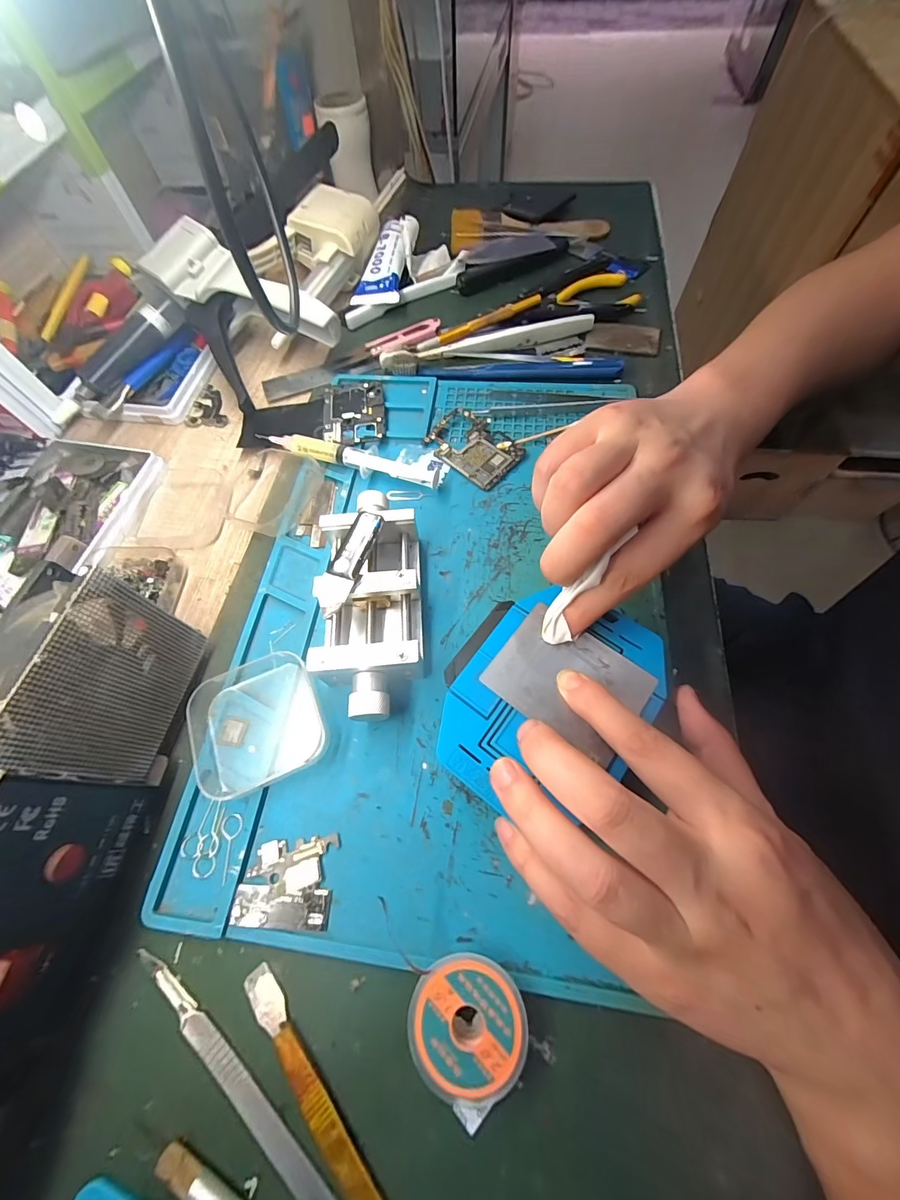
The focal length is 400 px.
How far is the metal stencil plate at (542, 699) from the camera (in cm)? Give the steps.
Endpoints: (514, 633), (638, 714)
Actual size ≈ 7.4 cm
Size in pixels = √((638 - 514)² + (714 - 633)²) = 148 px
Distance from the camera = focal length · actual size / size in pixels = 400 · 7.4 / 148 = 20.0 cm
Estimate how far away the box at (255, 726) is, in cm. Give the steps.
Endpoints: (191, 755), (318, 702)
Actual size ≈ 7.3 cm
Size in pixels = √((318 - 191)² + (755 - 702)²) = 138 px
Distance from the camera = focal length · actual size / size in pixels = 400 · 7.3 / 138 = 21.2 cm
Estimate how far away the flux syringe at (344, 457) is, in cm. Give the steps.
Endpoints: (266, 437), (441, 478)
Actual size ≈ 12.9 cm
Size in pixels = √((441 - 266)² + (478 - 437)²) = 180 px
Distance from the camera = focal length · actual size / size in pixels = 400 · 12.9 / 180 = 28.7 cm
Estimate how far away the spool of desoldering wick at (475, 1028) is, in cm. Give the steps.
Endpoints: (468, 953), (468, 1103)
Actual size ≈ 6.0 cm
Size in pixels = 1103 - 953 = 150 px
Distance from the camera = focal length · actual size / size in pixels = 400 · 6.0 / 150 = 16.0 cm
